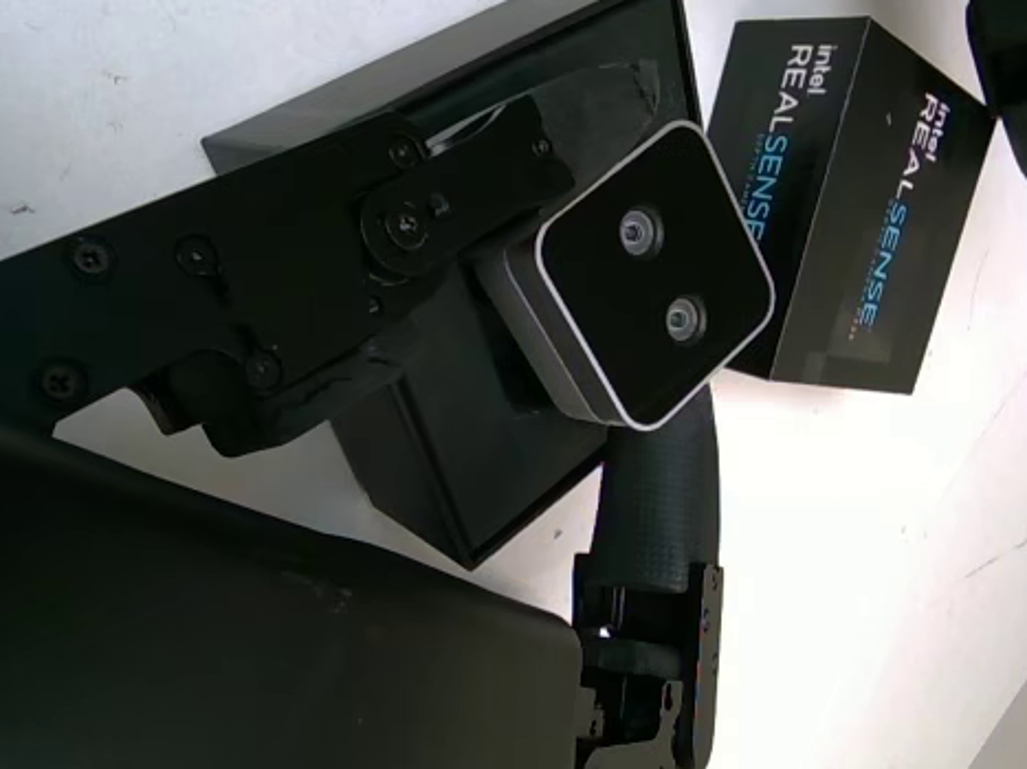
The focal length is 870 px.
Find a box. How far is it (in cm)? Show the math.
Position in the image: (852, 148)
Edge pixels: (782, 379), (878, 25)
Size in pixels = √((878 − 782)² + (379 − 25)²) = 367 px
Actual size ≈ 9.3 cm
Depth = focal length × actual size ÷ size in pixels = 870 × 9.3 ÷ 367 = 22.0 cm
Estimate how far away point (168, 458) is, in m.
0.163
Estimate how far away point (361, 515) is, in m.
0.195
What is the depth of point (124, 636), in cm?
5.7
